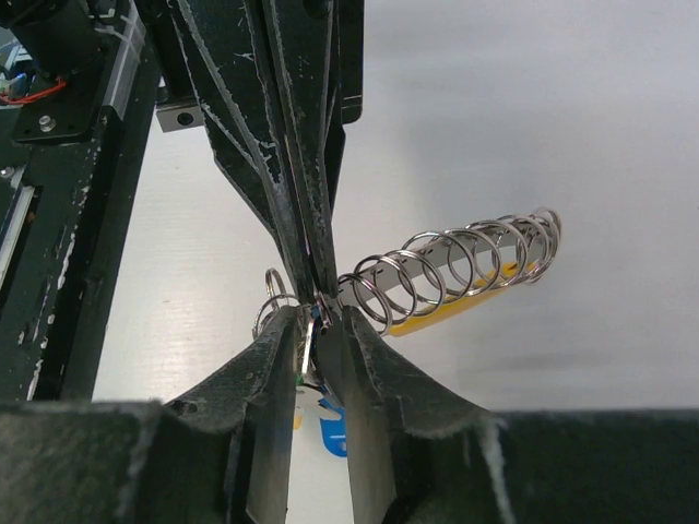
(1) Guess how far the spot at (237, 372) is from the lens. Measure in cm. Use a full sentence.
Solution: The spot at (237, 372) has a depth from the camera of 9.1 cm.
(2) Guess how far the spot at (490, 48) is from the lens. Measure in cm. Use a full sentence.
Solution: The spot at (490, 48) has a depth from the camera of 42.2 cm.
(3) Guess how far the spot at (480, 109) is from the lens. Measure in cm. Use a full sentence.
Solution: The spot at (480, 109) has a depth from the camera of 38.9 cm.
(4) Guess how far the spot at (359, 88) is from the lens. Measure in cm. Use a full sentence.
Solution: The spot at (359, 88) has a depth from the camera of 17.7 cm.
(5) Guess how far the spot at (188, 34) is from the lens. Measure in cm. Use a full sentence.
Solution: The spot at (188, 34) has a depth from the camera of 13.7 cm.
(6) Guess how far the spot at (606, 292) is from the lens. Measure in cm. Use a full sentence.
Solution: The spot at (606, 292) has a depth from the camera of 30.9 cm.
